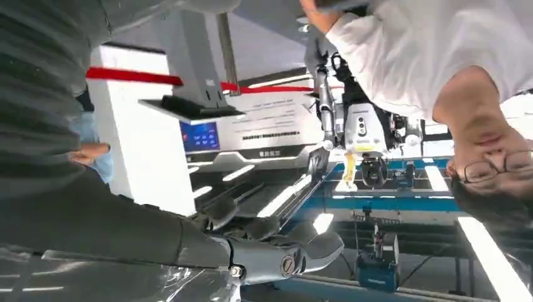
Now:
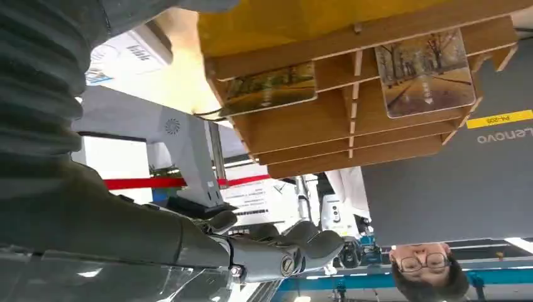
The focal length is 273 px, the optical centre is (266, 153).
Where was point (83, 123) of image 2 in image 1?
hidden
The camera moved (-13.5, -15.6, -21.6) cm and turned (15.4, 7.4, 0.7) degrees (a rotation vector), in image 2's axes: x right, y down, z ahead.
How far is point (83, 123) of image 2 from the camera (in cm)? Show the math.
Same point in image 1: hidden, so can't triangulate
Estimated depth ≈ 282.6 cm
